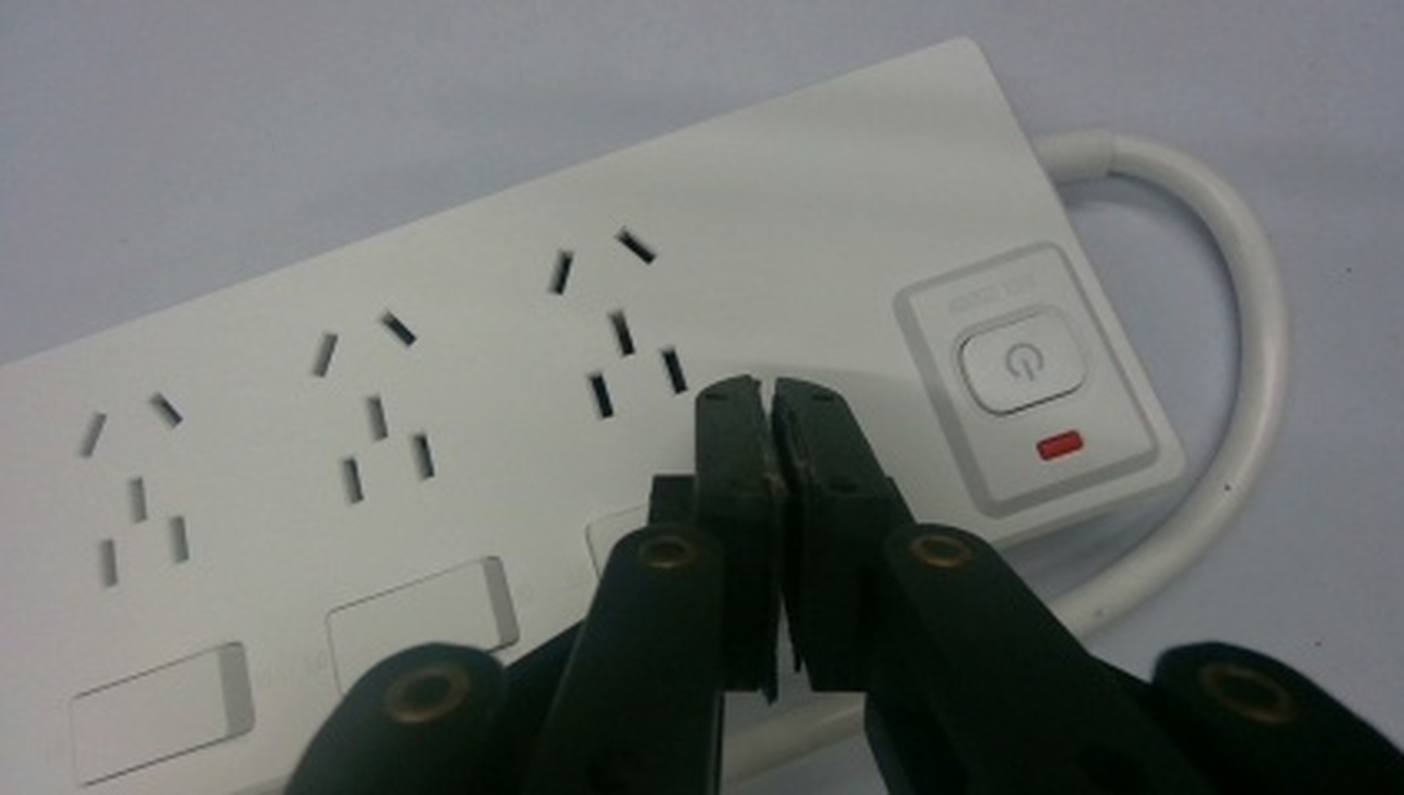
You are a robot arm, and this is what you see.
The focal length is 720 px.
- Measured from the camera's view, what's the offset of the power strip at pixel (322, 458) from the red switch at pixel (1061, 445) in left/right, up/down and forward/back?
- left 118 mm / down 3 mm / forward 14 mm
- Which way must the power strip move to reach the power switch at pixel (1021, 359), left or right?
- right
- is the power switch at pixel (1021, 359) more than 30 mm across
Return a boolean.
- false
